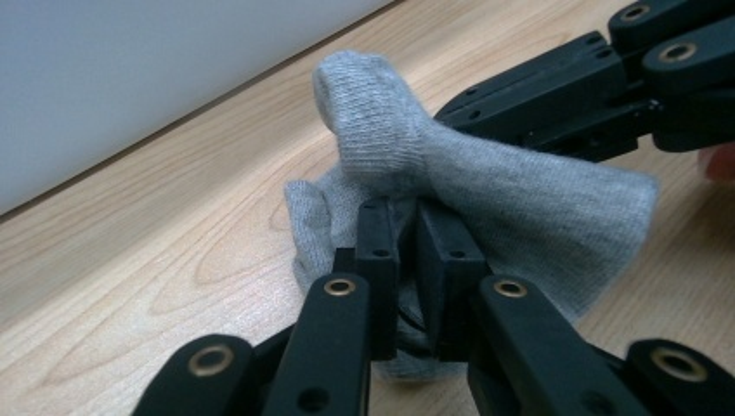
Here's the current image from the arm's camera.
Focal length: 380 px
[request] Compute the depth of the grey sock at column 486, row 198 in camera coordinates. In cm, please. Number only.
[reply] 7.2
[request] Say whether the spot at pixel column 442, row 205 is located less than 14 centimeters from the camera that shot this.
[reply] yes
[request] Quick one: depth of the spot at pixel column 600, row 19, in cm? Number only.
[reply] 19.2
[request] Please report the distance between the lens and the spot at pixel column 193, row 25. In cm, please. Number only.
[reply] 13.7
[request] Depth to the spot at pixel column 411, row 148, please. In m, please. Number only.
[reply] 0.079
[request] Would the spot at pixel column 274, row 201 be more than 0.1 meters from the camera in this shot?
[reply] yes
